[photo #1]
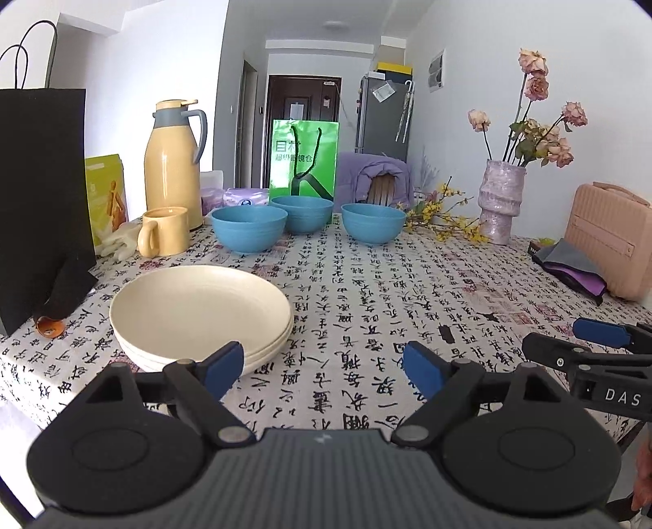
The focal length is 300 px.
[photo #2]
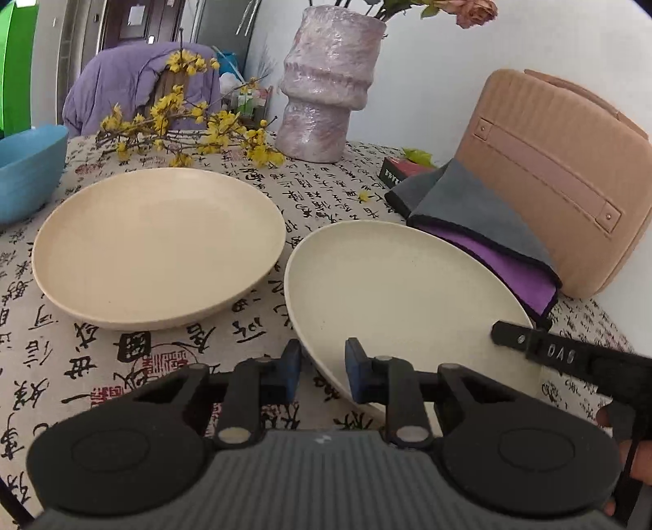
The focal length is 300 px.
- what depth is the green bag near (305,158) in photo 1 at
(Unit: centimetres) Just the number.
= 74.8
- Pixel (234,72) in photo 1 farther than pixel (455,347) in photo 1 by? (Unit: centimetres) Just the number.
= 248.6
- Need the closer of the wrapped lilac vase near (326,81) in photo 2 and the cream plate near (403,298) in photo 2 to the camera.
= cream plate
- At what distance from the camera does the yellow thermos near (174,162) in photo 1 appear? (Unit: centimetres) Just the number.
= 58.8
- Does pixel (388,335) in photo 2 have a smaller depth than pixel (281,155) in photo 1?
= yes
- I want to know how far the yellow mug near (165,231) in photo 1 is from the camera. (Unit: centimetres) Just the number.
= 50.4
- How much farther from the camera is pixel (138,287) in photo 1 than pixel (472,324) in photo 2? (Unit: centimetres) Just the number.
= 10.2
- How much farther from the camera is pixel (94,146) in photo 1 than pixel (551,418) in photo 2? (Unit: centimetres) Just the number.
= 251.5
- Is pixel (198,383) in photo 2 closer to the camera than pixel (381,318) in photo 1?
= yes
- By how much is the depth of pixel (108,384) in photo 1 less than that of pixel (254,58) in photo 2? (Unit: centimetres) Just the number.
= 197.2
